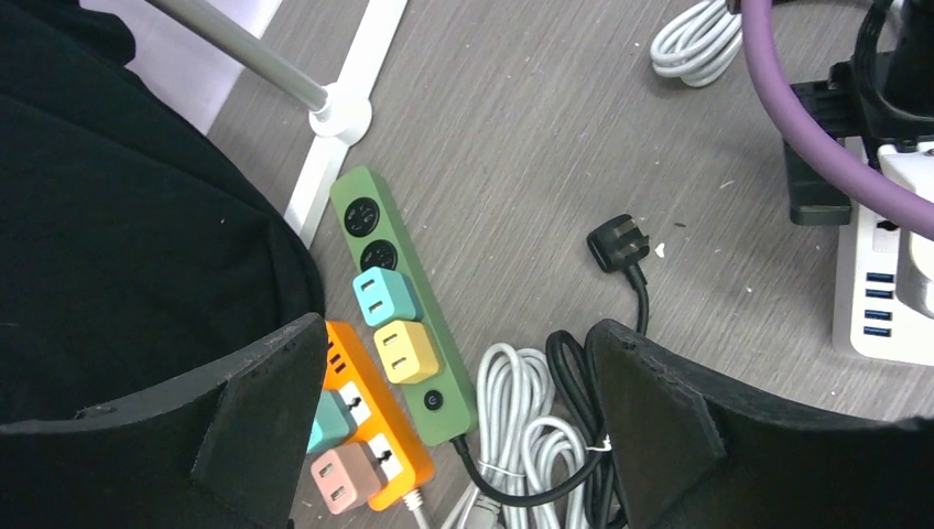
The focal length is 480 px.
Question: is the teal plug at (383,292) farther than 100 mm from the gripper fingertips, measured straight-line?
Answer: Yes.

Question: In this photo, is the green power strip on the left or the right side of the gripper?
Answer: left

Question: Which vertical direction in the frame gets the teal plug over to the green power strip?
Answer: down

